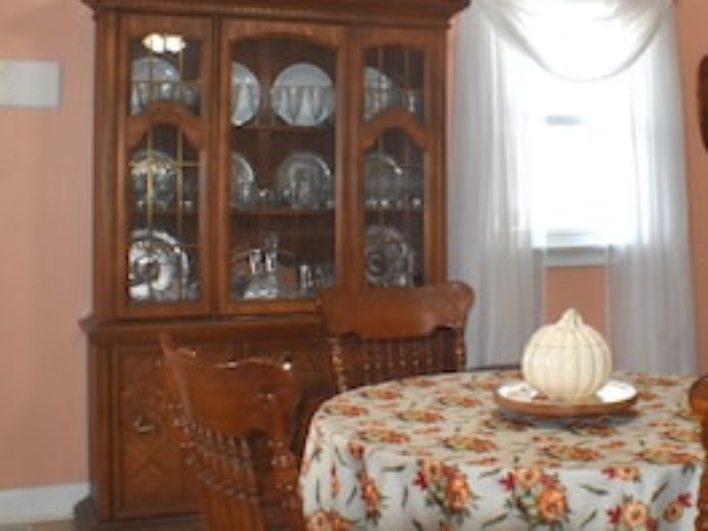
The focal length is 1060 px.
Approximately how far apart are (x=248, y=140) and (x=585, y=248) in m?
1.60

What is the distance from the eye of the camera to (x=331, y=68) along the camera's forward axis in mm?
3838

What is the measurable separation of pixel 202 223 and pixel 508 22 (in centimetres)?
151

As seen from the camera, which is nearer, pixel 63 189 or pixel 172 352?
pixel 172 352

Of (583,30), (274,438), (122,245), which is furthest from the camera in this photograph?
(583,30)

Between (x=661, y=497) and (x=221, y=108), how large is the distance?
7.70 ft

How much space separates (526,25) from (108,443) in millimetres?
2261

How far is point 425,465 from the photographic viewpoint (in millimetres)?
1927

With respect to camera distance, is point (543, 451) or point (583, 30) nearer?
point (543, 451)

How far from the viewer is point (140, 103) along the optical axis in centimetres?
366

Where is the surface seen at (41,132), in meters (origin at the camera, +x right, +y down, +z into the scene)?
(-1.11, -0.48, 3.95)

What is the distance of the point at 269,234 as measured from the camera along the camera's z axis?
3860 millimetres

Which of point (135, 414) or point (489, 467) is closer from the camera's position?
point (489, 467)

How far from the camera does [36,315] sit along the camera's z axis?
4.00 metres

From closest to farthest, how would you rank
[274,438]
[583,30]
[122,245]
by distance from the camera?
1. [274,438]
2. [122,245]
3. [583,30]

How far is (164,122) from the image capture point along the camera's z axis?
367 centimetres

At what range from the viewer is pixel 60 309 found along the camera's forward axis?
4019 millimetres

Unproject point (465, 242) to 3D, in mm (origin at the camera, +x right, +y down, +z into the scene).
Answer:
(448, -92, 4234)

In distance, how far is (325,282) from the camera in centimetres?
389

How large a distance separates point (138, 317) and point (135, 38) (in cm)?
93

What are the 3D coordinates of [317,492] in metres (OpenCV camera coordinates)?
(-0.07, 0.44, 2.13)

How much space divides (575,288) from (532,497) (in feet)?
9.29

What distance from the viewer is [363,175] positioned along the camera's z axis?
3870mm
